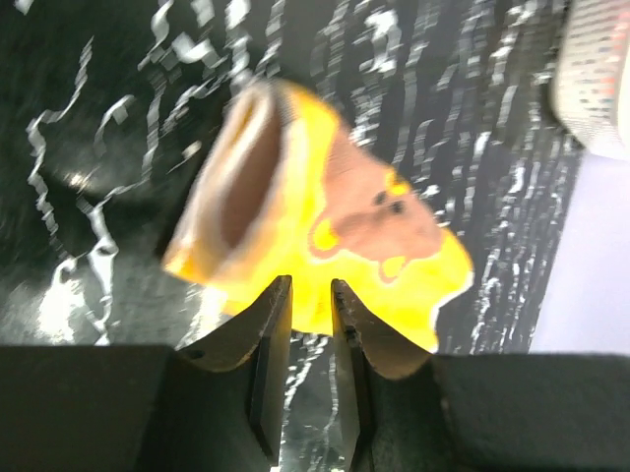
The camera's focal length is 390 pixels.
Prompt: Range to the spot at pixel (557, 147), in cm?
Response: Roughly 57.0 centimeters from the viewpoint.

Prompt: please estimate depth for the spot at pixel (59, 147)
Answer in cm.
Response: Looks like 16.0 centimeters.

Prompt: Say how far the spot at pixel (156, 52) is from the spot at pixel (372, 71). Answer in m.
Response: Roughly 0.155 meters in a straight line.

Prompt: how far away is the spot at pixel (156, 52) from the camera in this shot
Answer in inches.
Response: It's about 7.0 inches away.

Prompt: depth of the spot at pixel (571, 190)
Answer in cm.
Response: Depth: 66.2 centimeters.

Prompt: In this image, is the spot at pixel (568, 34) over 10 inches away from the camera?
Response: yes

